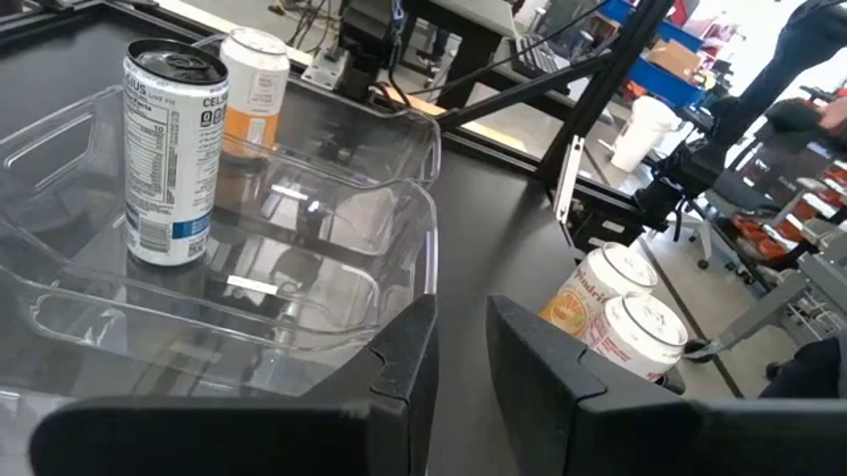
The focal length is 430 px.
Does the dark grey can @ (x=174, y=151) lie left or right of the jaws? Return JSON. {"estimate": "left"}
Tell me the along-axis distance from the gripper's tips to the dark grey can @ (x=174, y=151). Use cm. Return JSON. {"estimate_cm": 16.9}
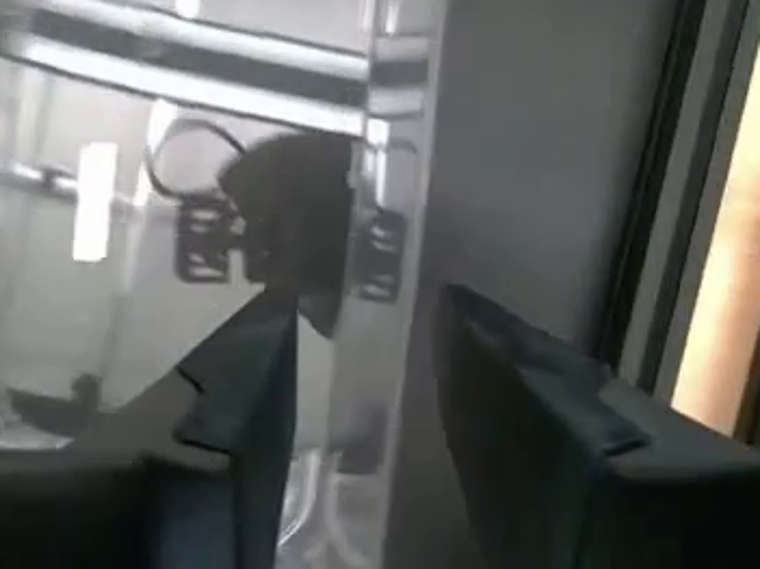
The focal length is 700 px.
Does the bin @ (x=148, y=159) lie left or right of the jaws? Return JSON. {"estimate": "left"}
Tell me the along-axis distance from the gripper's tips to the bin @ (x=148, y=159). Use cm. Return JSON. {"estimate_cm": 12.9}
